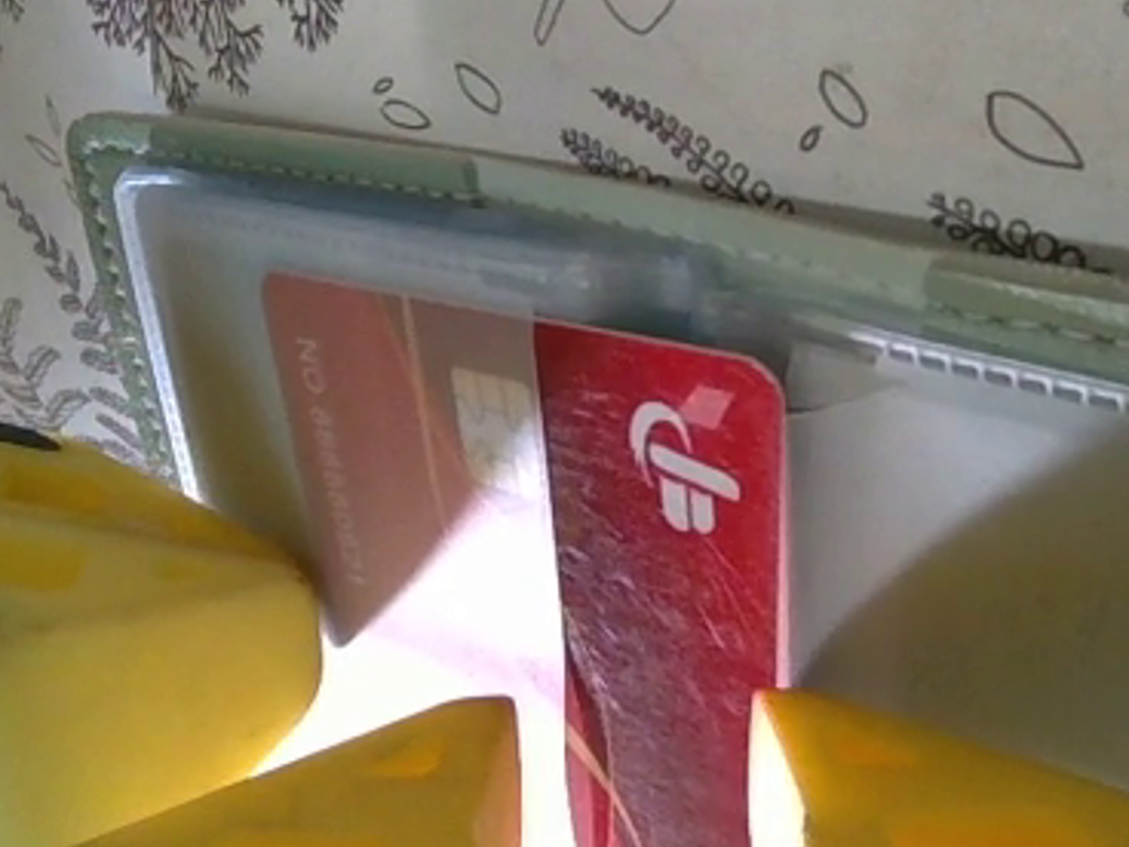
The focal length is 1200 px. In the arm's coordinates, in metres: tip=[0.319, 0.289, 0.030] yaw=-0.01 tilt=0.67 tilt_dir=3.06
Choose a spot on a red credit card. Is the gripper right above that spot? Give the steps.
Red credit card: at (664, 434)
Spot straight below the gripper: (687, 702)
Error right in the picture ≈ -0.002 m
Error up in the picture ≈ 0.024 m
Picture right, in the arm's axes = (cos(yaw), sin(yaw)) = (cos(-0.01), sin(-0.01)) = (1.000, -0.010)
Picture up, in the arm's axes = (-sin(yaw), cos(yaw)) = (0.010, 1.000)
Move = error right × picture right + error up × picture up = -0.002 × (1.000, -0.010) + 0.024 × (0.010, 1.000) = (-0.002, 0.024) m
Target = tip + move = (0.319, 0.289) + (-0.002, 0.024) = (0.317, 0.313) m
Length of the move = √((-0.002)² + 0.024²) = 0.024 m
Lined up (within 0.02 m)? 0.024 ≥ 0.02, so no
